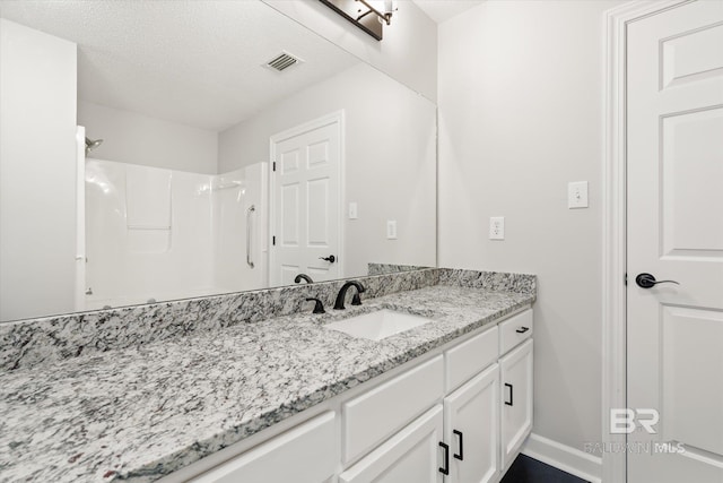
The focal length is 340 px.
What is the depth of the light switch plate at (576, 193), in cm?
158.3
